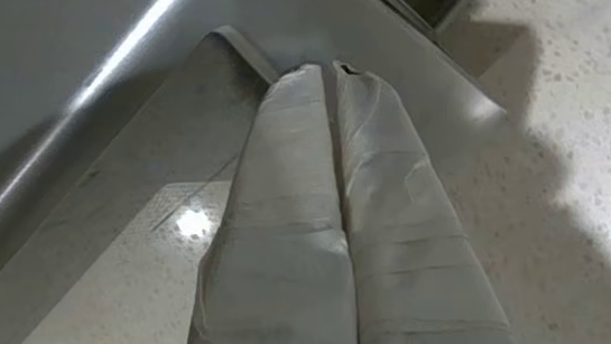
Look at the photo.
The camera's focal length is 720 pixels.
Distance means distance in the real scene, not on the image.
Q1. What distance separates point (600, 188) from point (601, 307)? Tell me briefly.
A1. Just about 55 mm.

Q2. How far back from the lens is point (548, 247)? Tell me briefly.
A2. About 355 mm from the camera.

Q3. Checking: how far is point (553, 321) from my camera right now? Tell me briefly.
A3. Depth: 355 mm.

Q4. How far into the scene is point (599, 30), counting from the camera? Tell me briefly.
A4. Roughly 348 mm from the viewpoint.

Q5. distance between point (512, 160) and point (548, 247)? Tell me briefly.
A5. I'd say 44 mm.

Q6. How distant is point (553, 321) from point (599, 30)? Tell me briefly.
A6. Best guess: 139 mm.

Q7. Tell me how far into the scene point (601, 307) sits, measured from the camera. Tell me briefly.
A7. 348 mm from the camera.

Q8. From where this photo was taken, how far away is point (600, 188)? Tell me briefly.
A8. 348 mm or so.

